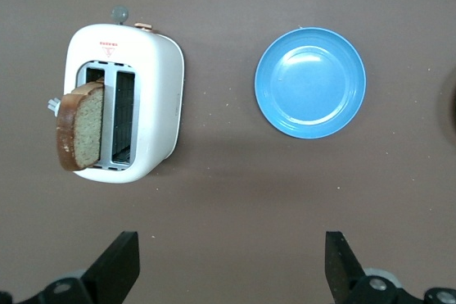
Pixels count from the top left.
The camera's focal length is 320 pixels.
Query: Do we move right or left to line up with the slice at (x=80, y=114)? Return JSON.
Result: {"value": "left"}
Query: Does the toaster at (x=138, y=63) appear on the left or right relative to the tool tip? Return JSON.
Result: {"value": "left"}
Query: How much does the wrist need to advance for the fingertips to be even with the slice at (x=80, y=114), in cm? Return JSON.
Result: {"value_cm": 21.8}
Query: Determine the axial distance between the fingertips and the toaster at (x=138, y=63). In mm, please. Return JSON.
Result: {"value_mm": 271}
